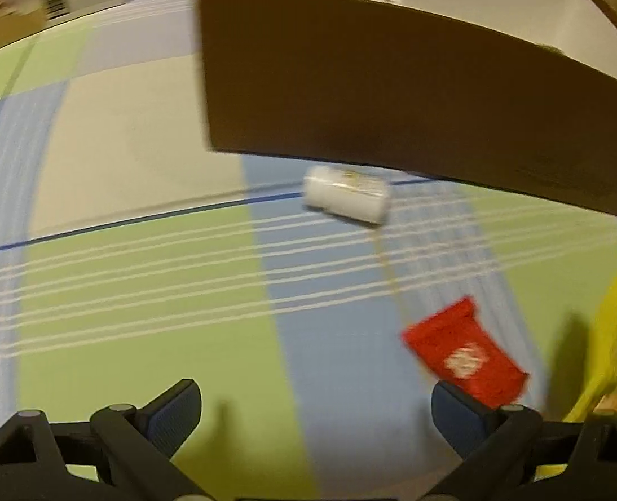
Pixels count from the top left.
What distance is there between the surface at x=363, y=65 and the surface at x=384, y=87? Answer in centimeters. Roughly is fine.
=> Roughly 2 cm in a straight line.
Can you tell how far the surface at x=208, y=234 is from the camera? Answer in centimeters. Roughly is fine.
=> The camera is 24 cm from the surface at x=208, y=234.
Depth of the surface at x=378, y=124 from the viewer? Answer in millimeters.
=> 242 mm from the camera.
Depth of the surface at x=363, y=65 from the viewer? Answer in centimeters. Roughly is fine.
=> Somewhere near 21 cm.
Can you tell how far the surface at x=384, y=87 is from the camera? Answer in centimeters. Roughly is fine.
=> 22 cm or so.
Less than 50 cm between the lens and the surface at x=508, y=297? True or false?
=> true
